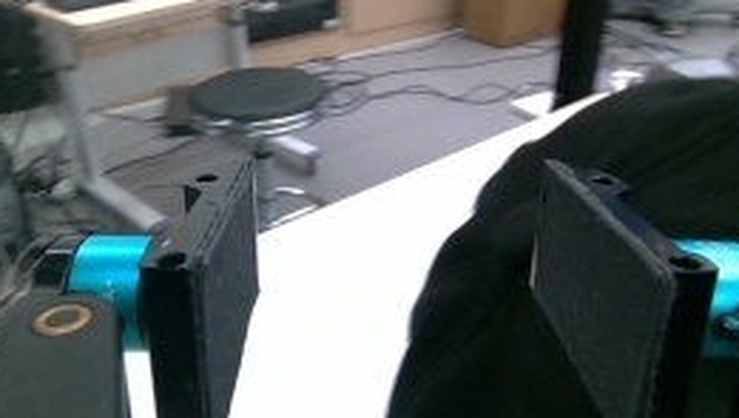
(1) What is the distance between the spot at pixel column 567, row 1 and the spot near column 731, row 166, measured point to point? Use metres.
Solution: Approx. 1.53 m
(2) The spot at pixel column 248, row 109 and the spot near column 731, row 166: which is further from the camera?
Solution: The spot at pixel column 248, row 109
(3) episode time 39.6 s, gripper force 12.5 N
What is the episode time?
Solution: The episode time is 39.6 s.
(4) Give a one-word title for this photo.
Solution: Gripper
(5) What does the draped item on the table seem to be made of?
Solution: It seems to be made of soft, dark fabric.
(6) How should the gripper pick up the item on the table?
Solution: Close the jaws gently on a raised fold and lift slowly so it doesn't slip or snag.
